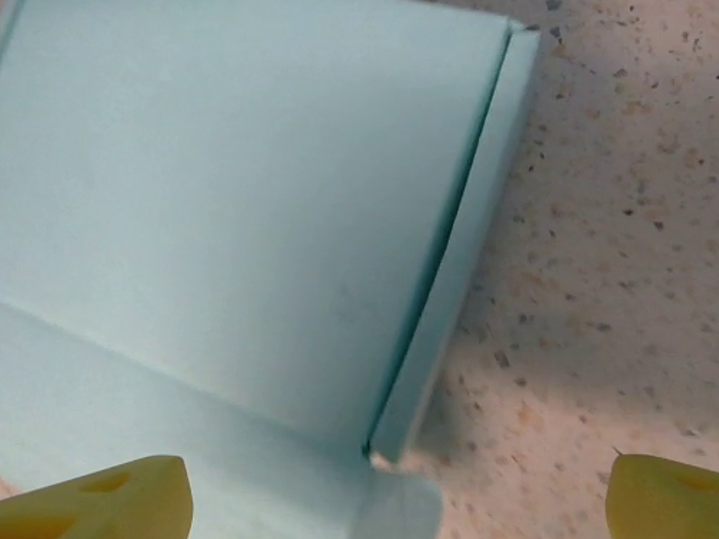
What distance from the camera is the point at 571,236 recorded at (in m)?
0.153

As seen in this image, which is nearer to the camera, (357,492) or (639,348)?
(357,492)

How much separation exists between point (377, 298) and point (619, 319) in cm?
7.0

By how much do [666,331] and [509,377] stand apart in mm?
42

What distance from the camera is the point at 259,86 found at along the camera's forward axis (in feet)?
0.459

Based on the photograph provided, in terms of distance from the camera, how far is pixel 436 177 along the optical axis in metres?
0.123

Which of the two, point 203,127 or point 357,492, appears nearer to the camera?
point 357,492

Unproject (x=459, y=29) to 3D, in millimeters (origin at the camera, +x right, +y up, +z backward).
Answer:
(23, 55, -127)

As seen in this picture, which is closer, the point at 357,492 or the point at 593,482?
the point at 357,492

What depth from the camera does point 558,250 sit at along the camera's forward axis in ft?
0.504

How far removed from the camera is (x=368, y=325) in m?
0.123

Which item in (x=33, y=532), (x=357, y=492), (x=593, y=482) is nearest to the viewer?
(x=33, y=532)

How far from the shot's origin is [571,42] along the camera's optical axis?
16.1cm

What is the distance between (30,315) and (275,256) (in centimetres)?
6.9

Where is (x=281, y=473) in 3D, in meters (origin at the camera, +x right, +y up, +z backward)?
(-0.017, -0.044, -0.122)

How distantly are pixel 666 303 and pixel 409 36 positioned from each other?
9.5 centimetres

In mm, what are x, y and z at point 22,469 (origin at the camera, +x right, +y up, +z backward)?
(-81, -48, -138)

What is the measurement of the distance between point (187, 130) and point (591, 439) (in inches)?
5.17

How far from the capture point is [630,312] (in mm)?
146

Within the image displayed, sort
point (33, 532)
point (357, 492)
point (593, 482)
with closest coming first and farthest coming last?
point (33, 532) < point (357, 492) < point (593, 482)

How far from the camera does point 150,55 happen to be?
0.151m

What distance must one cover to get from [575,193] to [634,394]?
0.056 m

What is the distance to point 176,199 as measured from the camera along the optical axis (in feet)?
0.466
